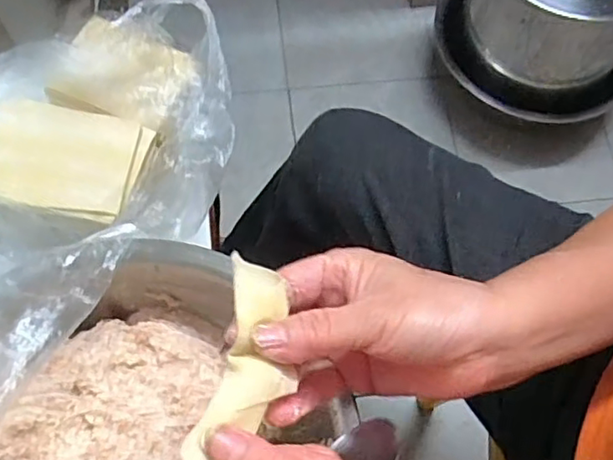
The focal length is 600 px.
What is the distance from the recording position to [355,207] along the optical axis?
508mm

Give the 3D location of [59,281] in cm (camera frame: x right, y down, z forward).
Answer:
(-14.0, 3.0, 35.5)

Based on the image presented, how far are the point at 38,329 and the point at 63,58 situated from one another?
10.35 inches

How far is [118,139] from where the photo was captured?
1.497 ft

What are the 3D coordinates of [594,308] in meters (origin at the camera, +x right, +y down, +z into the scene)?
(0.149, 0.040, 0.300)

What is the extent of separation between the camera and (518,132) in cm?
116.1

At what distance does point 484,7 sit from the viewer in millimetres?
1020

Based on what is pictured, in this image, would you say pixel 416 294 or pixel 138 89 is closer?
pixel 416 294

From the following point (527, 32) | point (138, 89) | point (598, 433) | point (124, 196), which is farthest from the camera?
point (527, 32)

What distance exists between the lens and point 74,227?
440mm

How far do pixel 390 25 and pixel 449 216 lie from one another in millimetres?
941

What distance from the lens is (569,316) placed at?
0.292 metres

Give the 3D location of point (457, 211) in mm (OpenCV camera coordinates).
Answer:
(125, -15, 489)

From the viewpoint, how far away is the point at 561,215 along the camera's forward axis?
1.682 ft

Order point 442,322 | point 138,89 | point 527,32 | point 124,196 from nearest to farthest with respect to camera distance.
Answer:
point 442,322
point 124,196
point 138,89
point 527,32

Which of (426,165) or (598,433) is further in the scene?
(426,165)

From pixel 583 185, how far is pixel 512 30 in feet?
1.128

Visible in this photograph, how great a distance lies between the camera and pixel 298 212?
564mm

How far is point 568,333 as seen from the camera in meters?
0.294

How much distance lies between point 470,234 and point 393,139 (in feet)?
0.390

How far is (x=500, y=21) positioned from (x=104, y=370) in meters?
0.886

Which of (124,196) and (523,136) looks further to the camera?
(523,136)

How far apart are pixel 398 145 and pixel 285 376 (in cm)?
31.3
